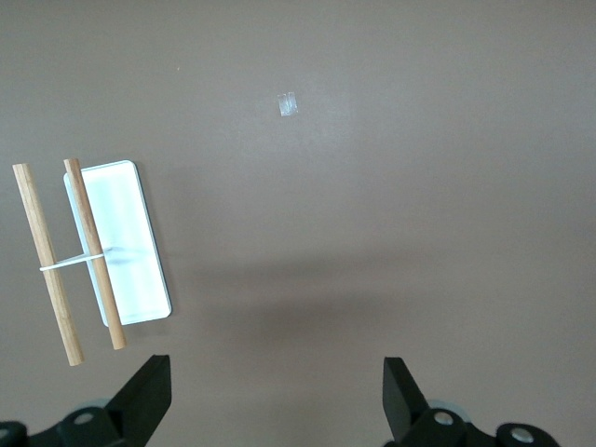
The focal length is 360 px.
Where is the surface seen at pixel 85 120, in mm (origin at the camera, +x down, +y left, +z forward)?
(-155, 312, 518)

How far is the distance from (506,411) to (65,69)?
2.733 feet

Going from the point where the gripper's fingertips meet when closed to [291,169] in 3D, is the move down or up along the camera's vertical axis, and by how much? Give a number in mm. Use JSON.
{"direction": "up", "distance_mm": 145}

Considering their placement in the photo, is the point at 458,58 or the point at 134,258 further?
the point at 134,258

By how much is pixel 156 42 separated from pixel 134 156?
16.3 centimetres

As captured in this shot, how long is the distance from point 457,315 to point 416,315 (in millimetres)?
62

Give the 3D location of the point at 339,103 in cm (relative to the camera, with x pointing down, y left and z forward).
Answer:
(-17.4, -5.4, 50.6)

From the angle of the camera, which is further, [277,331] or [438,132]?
[277,331]

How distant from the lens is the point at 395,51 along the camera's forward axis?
0.495m

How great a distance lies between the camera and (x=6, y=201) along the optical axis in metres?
0.537

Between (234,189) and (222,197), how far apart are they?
2.2 cm

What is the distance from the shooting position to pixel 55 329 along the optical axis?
1.838ft

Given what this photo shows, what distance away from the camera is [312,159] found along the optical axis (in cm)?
51.7

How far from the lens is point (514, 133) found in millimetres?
505

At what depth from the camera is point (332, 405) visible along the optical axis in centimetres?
56.4

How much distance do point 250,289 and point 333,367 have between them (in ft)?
0.580

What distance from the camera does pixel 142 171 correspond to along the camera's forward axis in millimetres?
525

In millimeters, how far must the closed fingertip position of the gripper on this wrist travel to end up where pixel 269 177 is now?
383

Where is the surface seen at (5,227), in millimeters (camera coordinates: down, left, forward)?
(0, 448, 542)

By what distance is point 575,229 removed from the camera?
51.9cm

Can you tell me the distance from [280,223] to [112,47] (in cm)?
34.5

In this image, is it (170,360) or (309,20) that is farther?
(170,360)

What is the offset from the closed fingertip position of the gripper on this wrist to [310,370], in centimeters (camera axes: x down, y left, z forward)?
(15.9, -2.5, 39.3)

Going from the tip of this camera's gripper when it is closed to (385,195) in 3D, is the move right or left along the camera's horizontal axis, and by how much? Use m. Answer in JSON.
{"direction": "right", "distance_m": 0.132}

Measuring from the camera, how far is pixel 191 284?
1.787 feet
